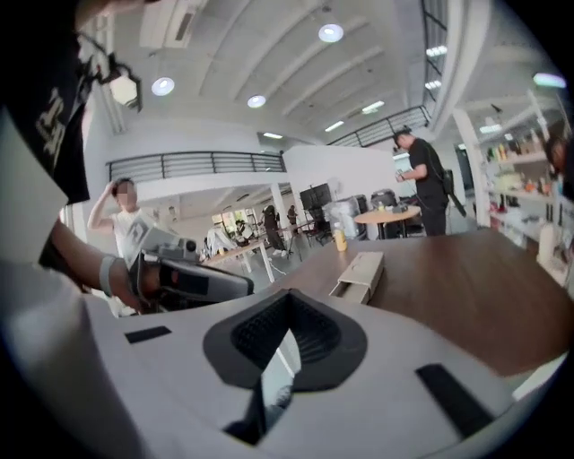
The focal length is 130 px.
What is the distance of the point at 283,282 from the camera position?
66.4cm

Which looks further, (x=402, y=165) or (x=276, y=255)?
(x=402, y=165)

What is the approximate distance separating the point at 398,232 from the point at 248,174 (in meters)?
4.644

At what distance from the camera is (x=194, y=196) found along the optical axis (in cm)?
391.6

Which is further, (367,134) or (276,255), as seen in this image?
(367,134)

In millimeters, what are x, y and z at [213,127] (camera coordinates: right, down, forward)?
(-2701, -3476, 3837)

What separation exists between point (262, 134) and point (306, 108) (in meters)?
2.621

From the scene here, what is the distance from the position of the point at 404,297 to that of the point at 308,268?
1.661 feet

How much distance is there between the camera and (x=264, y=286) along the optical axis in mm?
2141

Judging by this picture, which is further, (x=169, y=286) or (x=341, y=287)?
(x=341, y=287)

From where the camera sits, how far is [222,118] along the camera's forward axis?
4.060 m

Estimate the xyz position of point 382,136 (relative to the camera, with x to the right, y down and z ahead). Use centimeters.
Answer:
(363.8, -344.1, 408.2)

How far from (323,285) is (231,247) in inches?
63.61

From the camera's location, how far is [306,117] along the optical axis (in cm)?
631.9

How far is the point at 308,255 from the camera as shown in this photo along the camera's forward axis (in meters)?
3.069

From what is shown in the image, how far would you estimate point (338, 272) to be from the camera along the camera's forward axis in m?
0.622

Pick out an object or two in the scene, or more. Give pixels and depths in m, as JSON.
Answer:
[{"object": "box", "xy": [364, 272], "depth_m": 0.437}]

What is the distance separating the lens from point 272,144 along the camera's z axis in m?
6.793
